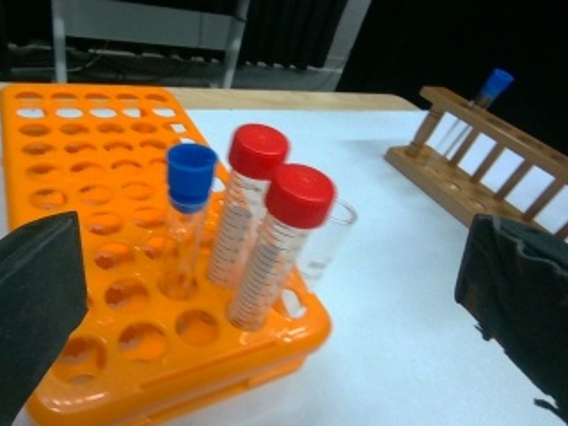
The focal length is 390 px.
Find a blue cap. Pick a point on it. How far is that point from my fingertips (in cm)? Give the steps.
Where the fingertips would meet: at (267, 239), depth ~ 11.4 cm
Blue cap: at (190, 157), depth ~ 12.6 cm
Forward = object depth - fingertip depth = 12.6 - 11.4 = 1.2 cm
Right of the fingertips ~ -2.4 cm
Down from the fingertips ~ -2.6 cm
Distance = sqrt(forward**2 + right**2 + down**2) = sqrt(1.2**2 + (-2.4)**2 + (-2.6)**2) = 3.7 cm
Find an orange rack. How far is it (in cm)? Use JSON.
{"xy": [157, 359], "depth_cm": 14.2}
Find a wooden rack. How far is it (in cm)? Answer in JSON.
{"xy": [455, 187], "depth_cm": 38.7}
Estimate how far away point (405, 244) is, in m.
0.316
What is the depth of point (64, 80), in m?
1.556
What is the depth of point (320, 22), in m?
2.368
